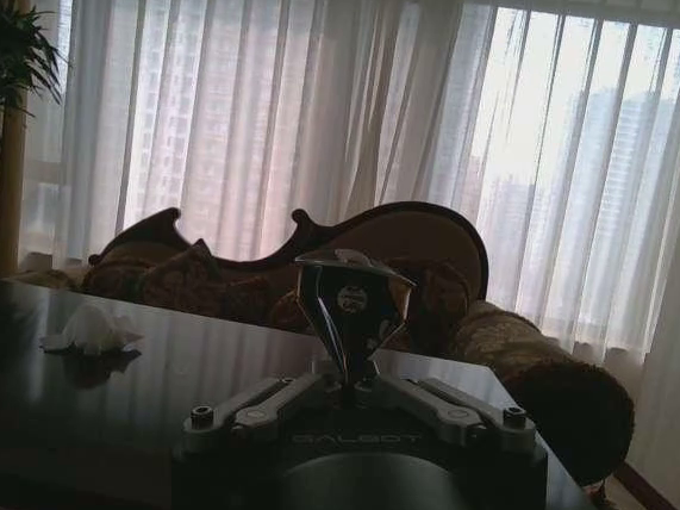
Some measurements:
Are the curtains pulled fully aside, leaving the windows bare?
No, they cover the windows

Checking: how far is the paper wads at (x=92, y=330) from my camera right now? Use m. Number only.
0.50

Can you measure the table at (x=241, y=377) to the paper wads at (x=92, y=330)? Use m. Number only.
0.17

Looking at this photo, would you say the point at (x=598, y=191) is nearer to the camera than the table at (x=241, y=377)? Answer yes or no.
No

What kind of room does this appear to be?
A living room

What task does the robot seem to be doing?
Clearing crumpled white tissue

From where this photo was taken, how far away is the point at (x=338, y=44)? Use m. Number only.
2.44

